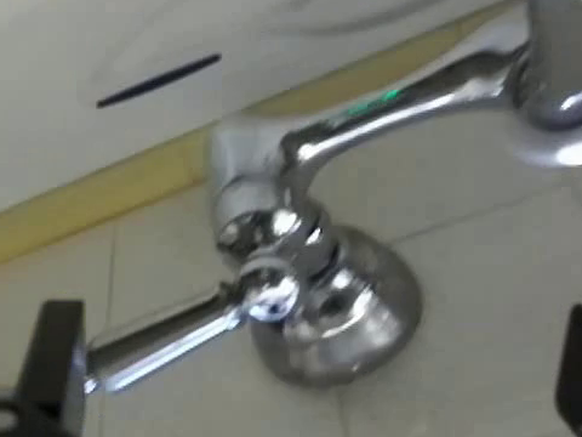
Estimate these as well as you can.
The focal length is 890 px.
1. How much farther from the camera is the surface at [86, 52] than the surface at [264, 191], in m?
About 0.206 m
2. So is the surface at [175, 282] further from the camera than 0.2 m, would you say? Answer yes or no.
Yes
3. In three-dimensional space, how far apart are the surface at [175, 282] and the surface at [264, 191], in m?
About 0.151 m
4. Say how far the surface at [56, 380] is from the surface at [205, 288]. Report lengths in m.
About 0.298 m
